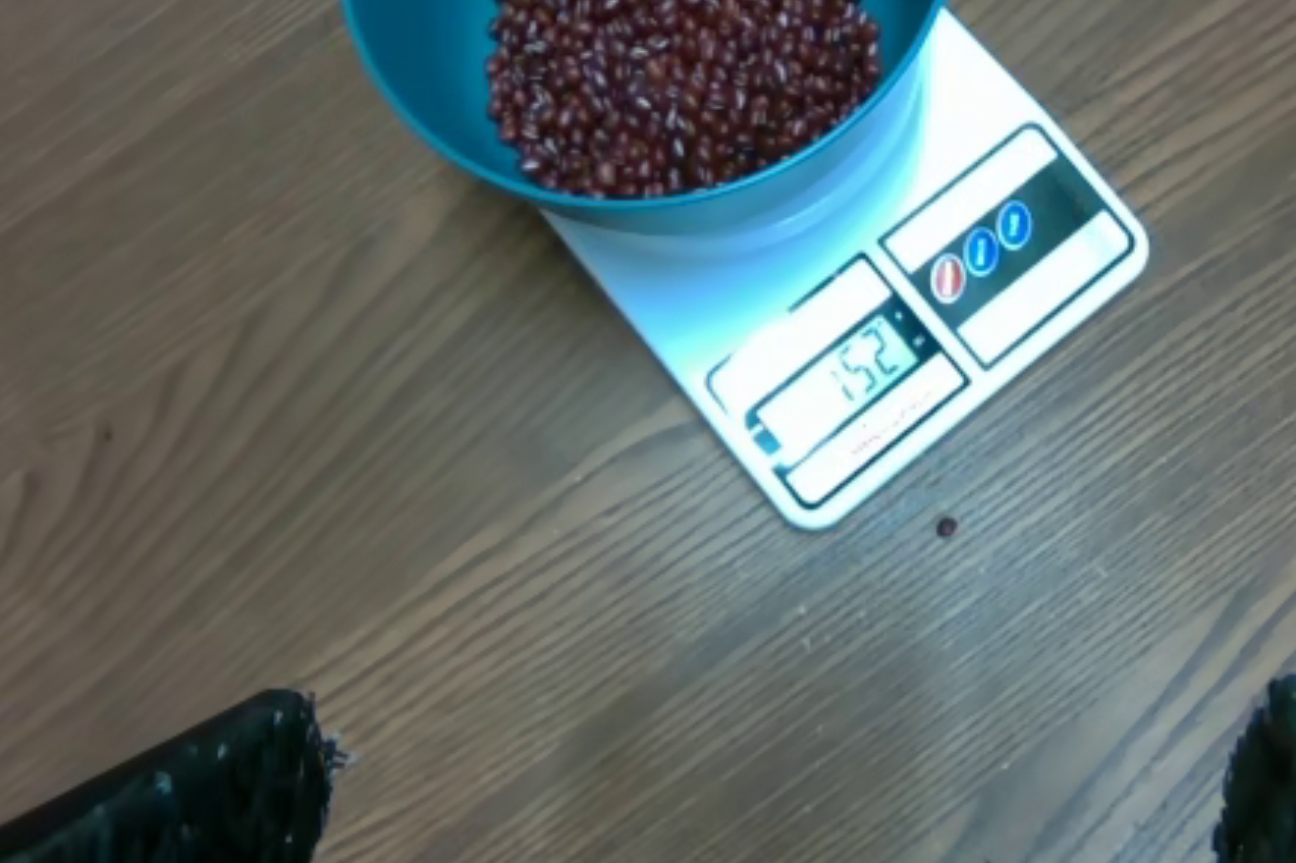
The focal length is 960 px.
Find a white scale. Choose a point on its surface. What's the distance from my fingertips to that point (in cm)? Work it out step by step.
Where the fingertips would meet: pixel (783, 748), depth ≈ 9.5 cm
White scale: pixel (843, 319), depth ≈ 31.0 cm
Ahead = object depth - fingertip depth = 31.0 - 9.5 = 21.5 cm
Right of the fingertips ≈ 1.7 cm
Down from the fingertips ≈ -6.3 cm
Total distance = sqrt(ahead^2 + right^2 + down^2) = sqrt(21.5^2 + 1.7^2 + (-6.3)^2) = 22.5 cm
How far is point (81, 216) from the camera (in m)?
0.357
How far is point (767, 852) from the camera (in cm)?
29.7
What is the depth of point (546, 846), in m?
0.301
